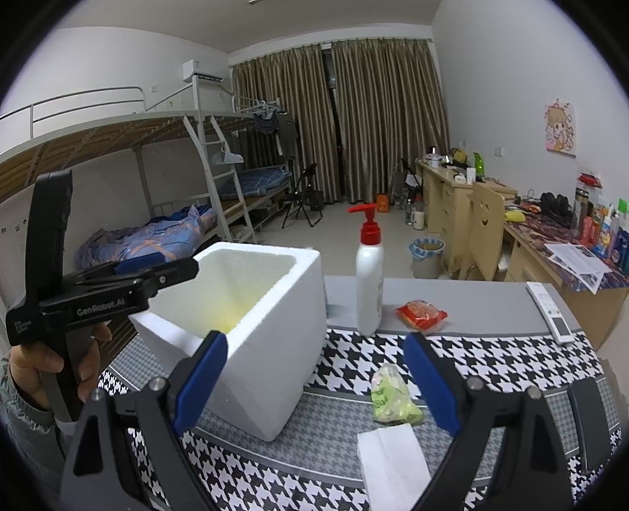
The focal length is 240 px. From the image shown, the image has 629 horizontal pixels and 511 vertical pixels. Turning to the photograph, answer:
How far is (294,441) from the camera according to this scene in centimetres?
22.6

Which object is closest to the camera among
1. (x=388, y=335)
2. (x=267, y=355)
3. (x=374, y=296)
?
(x=267, y=355)

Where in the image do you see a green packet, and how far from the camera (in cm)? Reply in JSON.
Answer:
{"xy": [393, 397], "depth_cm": 23.2}

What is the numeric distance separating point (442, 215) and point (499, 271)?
1.136 metres

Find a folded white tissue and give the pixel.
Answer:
[393,468]

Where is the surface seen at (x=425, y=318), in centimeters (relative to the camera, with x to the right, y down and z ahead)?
(17.5, 8.0, 34.6)

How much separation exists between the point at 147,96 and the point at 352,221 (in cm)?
308.8

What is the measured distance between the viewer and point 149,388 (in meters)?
0.063

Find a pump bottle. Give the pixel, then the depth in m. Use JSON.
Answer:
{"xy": [370, 283], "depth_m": 0.318}

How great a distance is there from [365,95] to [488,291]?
3583 millimetres

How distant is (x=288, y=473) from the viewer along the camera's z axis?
0.617 ft

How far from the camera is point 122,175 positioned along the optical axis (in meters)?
1.732

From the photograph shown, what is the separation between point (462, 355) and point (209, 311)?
1.244 ft

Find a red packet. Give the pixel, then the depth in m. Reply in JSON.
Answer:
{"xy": [421, 313], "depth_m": 0.359}

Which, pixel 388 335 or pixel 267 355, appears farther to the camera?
pixel 388 335

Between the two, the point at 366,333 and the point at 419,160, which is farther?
the point at 419,160

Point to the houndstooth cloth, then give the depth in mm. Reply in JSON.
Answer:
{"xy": [491, 354], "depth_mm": 279}

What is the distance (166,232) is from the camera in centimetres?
140.5

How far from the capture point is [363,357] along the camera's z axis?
1.084ft

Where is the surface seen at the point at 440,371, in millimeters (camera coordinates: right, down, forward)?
(48, 40, 78)

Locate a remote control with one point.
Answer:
(550,313)

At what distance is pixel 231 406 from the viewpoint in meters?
0.183

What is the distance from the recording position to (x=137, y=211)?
6.556ft
